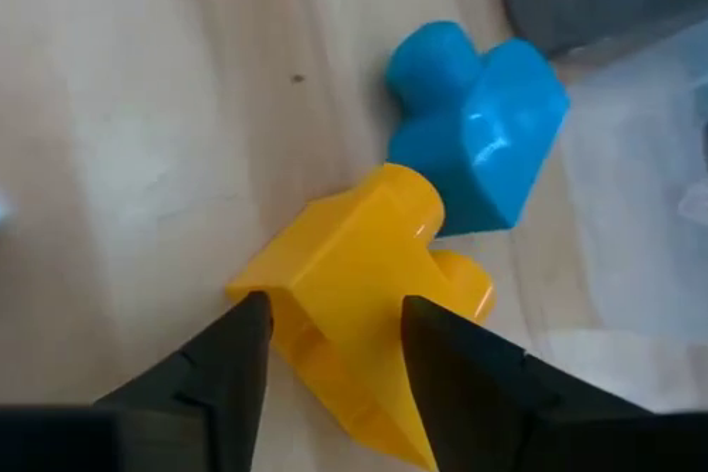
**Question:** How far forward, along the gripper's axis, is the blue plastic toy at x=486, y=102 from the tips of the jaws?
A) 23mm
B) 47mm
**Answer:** B

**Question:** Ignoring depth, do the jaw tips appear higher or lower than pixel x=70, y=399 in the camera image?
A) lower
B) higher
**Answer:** B

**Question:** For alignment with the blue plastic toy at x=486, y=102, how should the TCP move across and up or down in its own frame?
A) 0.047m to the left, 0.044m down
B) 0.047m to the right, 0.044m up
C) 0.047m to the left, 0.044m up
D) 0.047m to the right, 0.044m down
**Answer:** B

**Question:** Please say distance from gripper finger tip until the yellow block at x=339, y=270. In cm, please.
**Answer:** 1.2cm

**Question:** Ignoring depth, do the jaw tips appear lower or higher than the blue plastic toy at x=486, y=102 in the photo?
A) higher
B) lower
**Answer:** B

